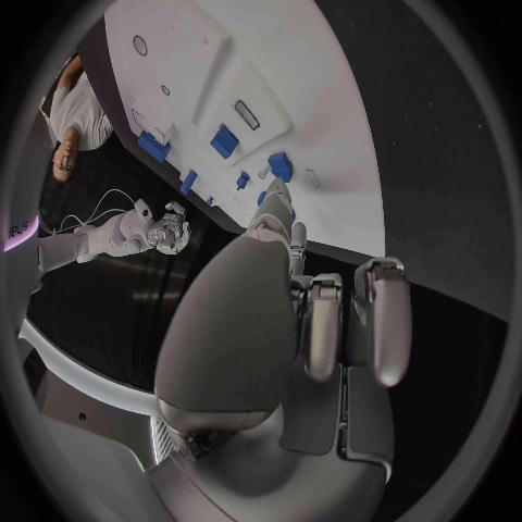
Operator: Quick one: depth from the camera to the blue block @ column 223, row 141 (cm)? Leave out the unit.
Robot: 12.5
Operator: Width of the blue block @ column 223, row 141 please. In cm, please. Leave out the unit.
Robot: 2.1
